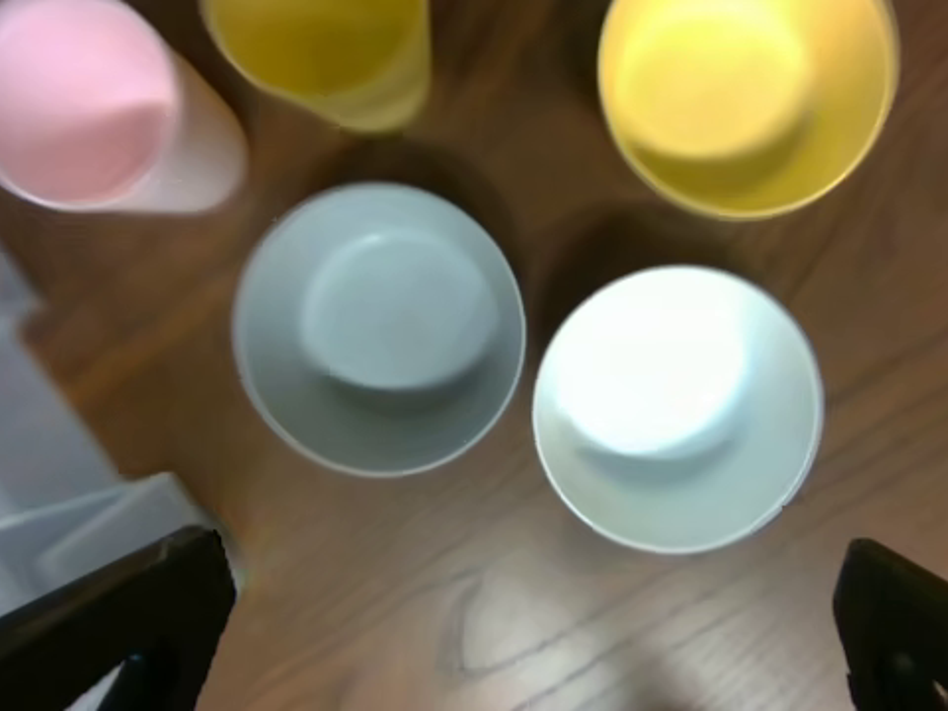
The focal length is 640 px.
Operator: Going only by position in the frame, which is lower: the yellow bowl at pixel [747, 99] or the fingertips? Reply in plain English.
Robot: The fingertips are lower in the frame.
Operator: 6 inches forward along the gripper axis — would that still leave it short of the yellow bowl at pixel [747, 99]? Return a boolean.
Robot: True
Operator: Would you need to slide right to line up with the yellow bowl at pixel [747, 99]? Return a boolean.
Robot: True
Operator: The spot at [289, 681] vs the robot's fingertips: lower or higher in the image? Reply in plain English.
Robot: In the image, the spot at [289, 681] appears lower than the robot's fingertips.
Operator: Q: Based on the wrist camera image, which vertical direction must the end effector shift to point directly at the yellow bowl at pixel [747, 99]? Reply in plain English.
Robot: To point straight at the yellow bowl at pixel [747, 99], the robot's hand shifts in its camera picture up.
